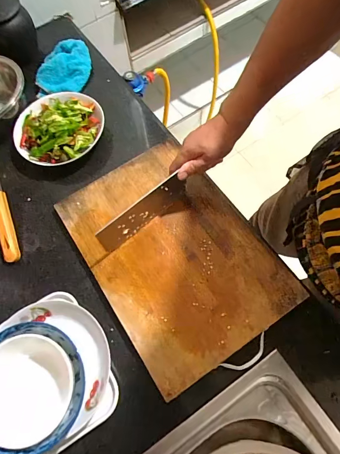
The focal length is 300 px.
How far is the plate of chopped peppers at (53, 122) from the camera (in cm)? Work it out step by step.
Endpoints: (13, 128), (104, 128)
Actual size ≈ 17.8 cm
Apparent size = 104 - 13 = 91 px
Distance from the camera = focal length * actual size / apparent size = 300 * 17.8 / 91 = 58.7 cm
